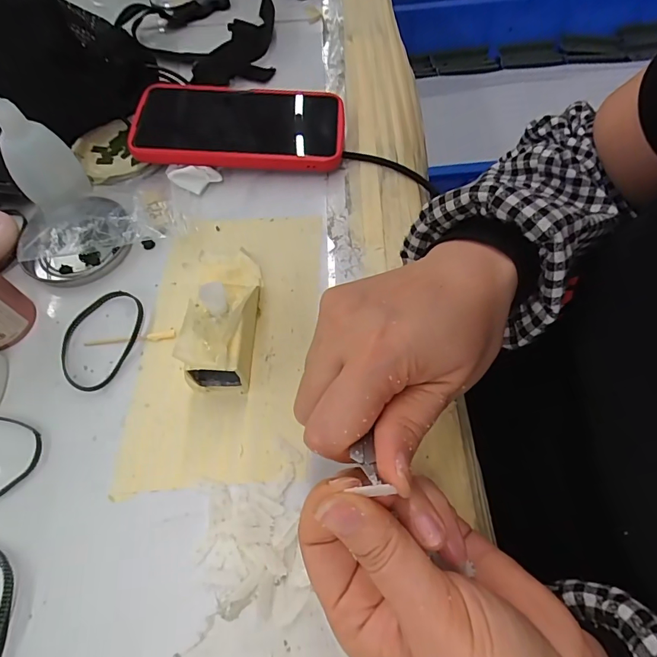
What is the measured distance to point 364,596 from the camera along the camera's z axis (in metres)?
0.17

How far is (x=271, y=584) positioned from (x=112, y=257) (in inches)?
9.51

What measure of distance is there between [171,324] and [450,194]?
0.629ft

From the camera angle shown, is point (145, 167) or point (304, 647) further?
point (145, 167)

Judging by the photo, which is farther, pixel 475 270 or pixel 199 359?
pixel 199 359

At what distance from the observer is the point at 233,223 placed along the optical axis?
33.1 centimetres

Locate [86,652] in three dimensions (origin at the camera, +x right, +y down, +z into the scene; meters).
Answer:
(-0.113, 0.152, 0.203)

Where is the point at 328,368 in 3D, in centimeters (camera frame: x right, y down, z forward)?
(0.0, 1.7, 18.1)

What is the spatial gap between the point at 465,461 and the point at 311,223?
0.657ft

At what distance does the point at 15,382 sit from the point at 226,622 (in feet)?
0.63

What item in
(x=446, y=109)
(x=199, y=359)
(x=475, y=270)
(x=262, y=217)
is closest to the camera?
(x=475, y=270)

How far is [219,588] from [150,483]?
67mm

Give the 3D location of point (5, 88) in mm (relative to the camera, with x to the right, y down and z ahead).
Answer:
(-259, -193, 346)

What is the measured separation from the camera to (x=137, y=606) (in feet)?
0.69

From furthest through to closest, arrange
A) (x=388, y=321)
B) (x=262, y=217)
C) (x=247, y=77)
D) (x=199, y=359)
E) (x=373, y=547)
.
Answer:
(x=247, y=77)
(x=262, y=217)
(x=199, y=359)
(x=388, y=321)
(x=373, y=547)

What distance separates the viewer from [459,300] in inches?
7.26

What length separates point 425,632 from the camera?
0.14 m

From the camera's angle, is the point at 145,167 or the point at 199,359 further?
the point at 145,167

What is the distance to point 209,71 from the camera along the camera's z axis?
41.1 cm

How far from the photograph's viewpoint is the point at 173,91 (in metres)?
0.36

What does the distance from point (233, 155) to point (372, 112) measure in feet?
0.42

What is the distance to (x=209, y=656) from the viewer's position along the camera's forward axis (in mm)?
200

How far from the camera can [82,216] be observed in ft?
1.10
